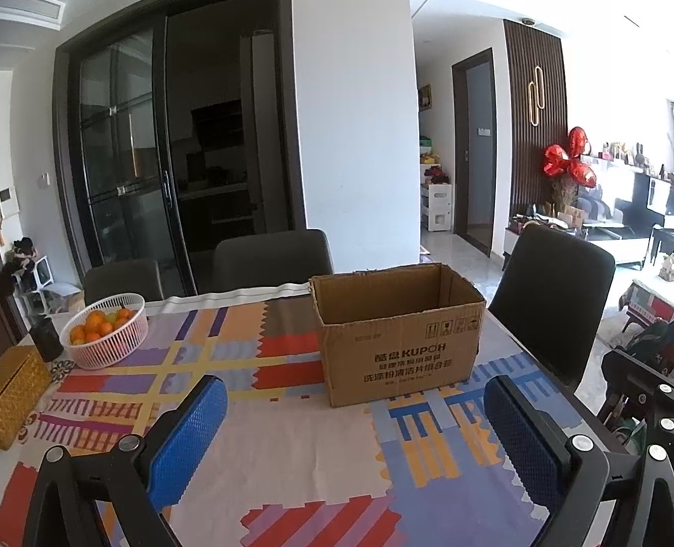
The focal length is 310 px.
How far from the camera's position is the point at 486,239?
3.19 metres

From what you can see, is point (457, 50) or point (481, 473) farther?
point (457, 50)

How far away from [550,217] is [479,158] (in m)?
1.33

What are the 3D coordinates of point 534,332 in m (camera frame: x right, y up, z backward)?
(0.597, -0.175, -0.797)

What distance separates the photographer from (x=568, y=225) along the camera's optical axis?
7.026 ft

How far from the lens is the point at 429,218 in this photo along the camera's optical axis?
3707 mm

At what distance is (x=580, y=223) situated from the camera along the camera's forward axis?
2.14 metres

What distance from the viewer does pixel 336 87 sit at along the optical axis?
4.294 feet

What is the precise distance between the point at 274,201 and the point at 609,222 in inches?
137.22

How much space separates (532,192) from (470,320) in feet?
8.49

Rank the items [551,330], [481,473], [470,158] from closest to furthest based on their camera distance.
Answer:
[481,473] < [551,330] < [470,158]

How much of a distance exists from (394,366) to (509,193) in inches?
99.99

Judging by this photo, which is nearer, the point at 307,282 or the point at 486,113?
the point at 307,282

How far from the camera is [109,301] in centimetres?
69.1

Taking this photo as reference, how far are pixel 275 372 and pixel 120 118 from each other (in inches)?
70.74

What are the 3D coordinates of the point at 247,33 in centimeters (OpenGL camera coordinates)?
(-53.2, 137.7, -134.4)

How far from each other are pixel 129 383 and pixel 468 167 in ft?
12.46

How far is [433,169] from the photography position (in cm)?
372.9

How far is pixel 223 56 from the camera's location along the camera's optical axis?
2.71m

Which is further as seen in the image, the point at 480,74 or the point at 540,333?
the point at 480,74

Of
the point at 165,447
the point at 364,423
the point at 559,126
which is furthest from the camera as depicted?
the point at 559,126

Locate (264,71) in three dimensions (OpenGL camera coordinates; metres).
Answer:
(-0.400, 1.084, -1.391)

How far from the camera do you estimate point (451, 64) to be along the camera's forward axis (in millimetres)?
2856
